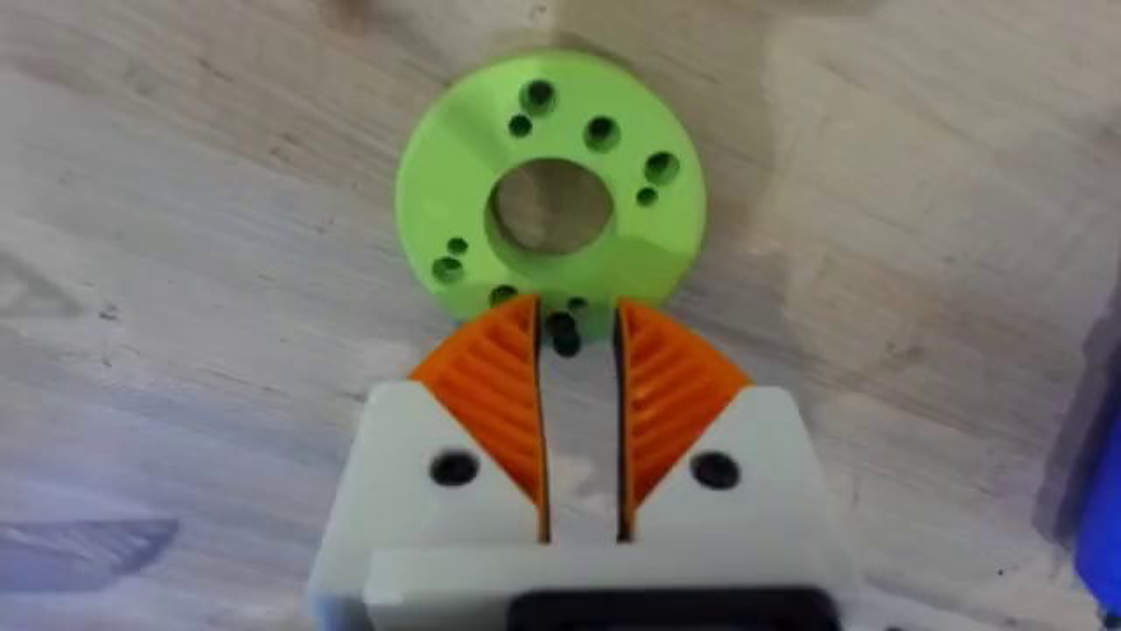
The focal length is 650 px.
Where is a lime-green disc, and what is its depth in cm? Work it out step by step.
Position in the image: (554, 106)
Opposite edges: (400, 169), (705, 212)
Size in the image = sqrt((705 - 400)^2 + (212 - 169)^2) = 308 px
Physical size ≈ 8.6 cm
Depth = focal length * physical size / size in the image = 650 * 8.6 / 308 = 18.1 cm
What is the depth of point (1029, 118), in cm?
19.3
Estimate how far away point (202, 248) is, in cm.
20.0
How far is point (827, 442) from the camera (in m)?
0.25
